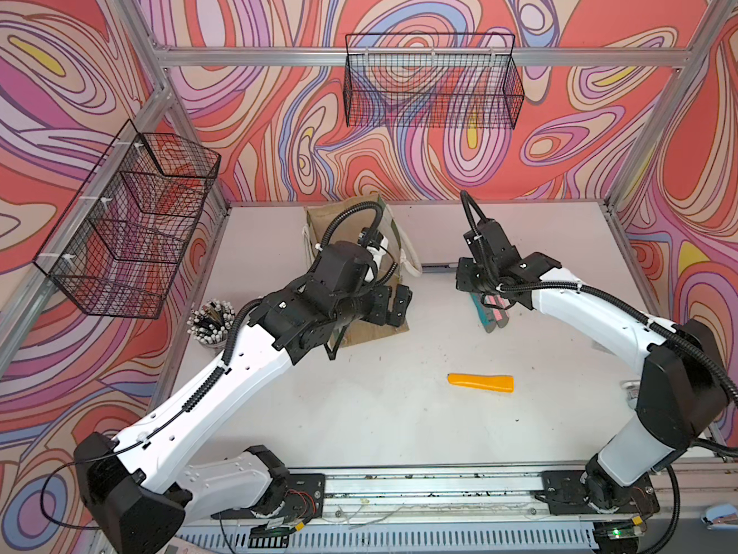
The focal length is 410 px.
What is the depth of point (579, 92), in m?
1.005
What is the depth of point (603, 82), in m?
0.981
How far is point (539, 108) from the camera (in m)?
1.040
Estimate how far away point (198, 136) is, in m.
1.065
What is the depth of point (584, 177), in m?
1.207
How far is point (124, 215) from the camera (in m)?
0.787
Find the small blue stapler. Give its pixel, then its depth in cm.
(726, 514), 71.4 cm
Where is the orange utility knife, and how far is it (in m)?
(488, 383), 0.881 m
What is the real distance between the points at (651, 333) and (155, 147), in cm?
104.0
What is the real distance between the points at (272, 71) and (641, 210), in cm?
103.6
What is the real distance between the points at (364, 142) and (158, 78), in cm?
49.6
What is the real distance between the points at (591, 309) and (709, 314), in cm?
54.6
